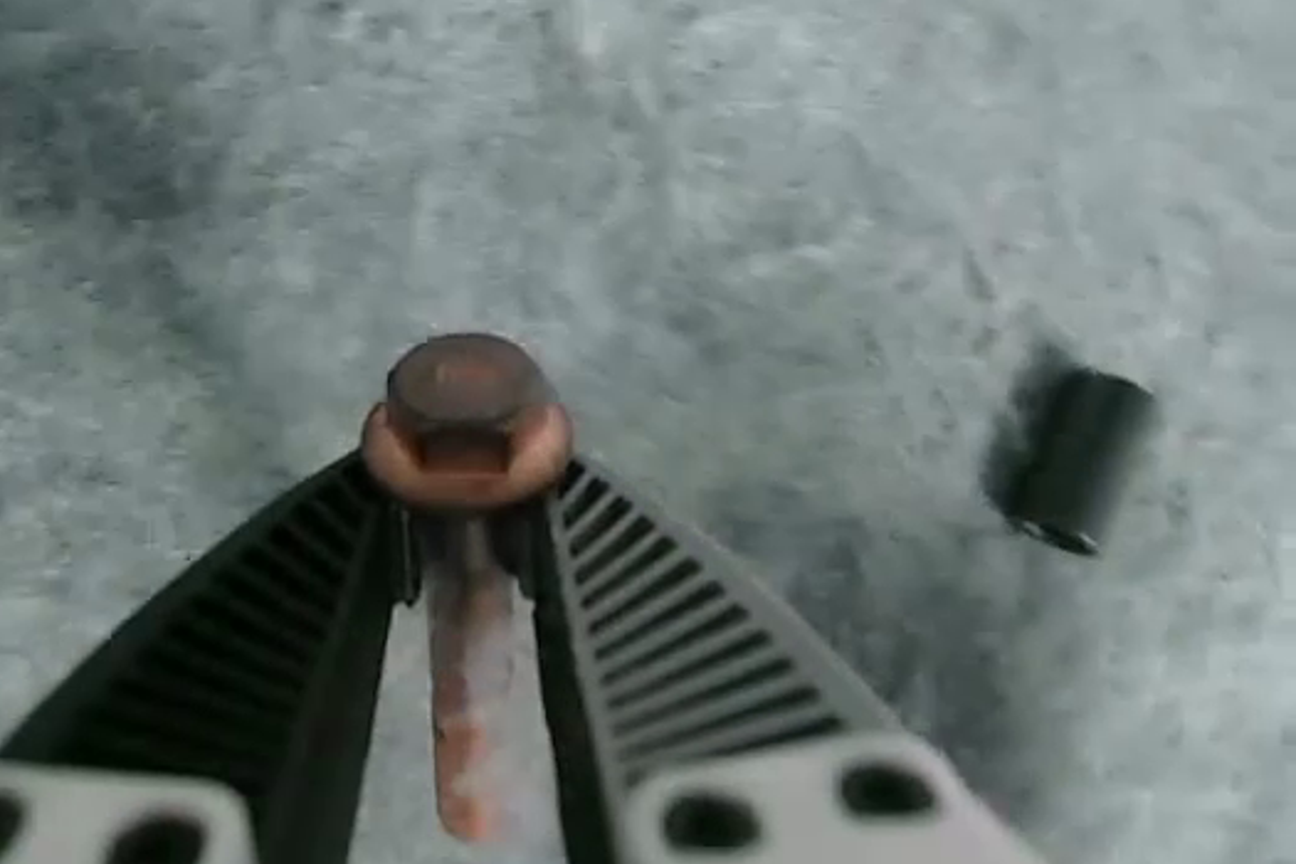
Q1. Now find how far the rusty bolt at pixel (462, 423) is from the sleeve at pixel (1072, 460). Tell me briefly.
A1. Roughly 6 in.

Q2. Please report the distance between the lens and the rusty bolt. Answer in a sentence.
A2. I'd estimate 4 in.

